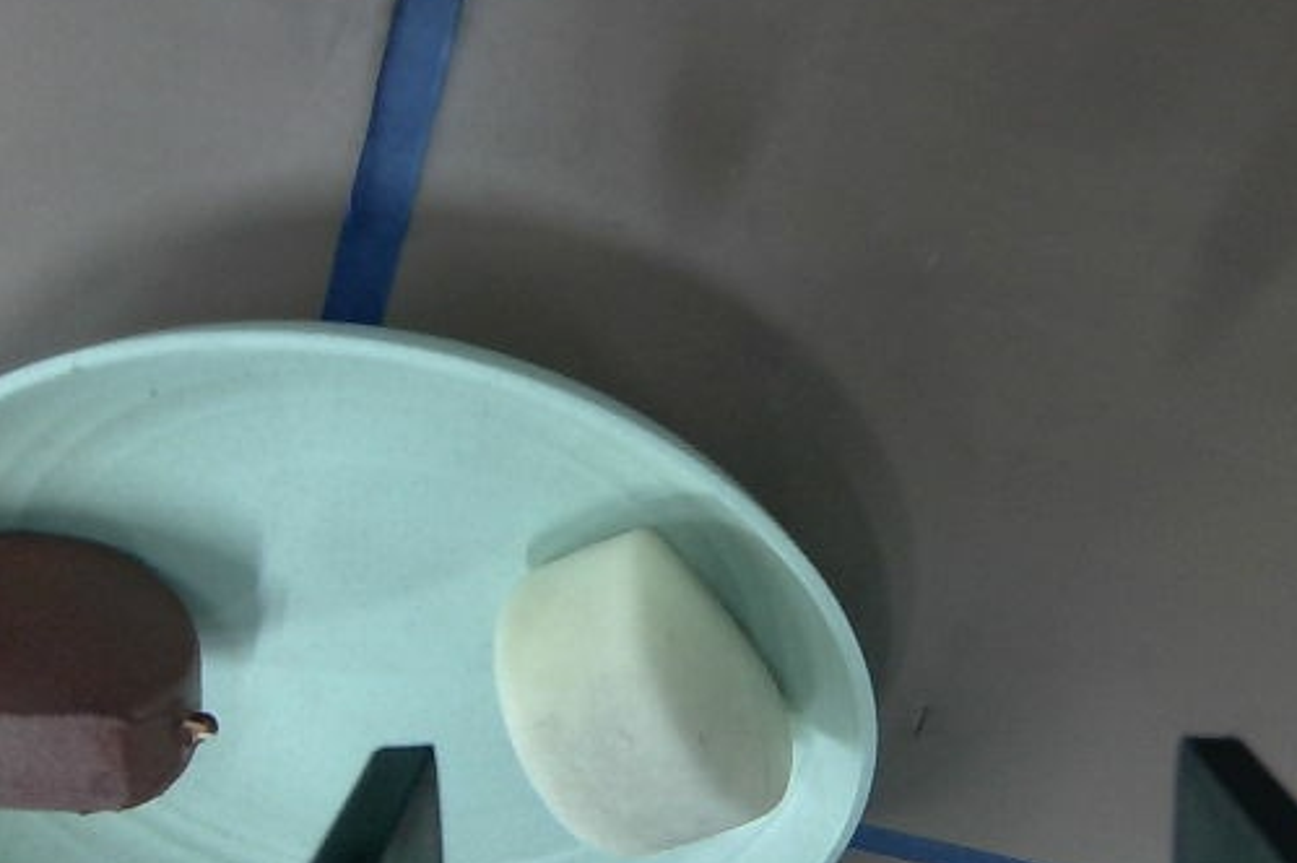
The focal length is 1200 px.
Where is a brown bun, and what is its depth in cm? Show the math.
Pixel: (24, 674)
Opposite edges: (42, 534), (42, 809)
Size in the image = 809 - 534 = 275 px
True size ~ 4.9 cm
Depth = focal length * true size / size in the image = 1200 * 4.9 / 275 = 21.4 cm
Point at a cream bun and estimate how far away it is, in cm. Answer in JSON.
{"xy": [643, 692], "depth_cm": 21.3}
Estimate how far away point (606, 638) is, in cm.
21.6
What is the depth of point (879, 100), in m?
0.188
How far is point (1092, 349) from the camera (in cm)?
21.3
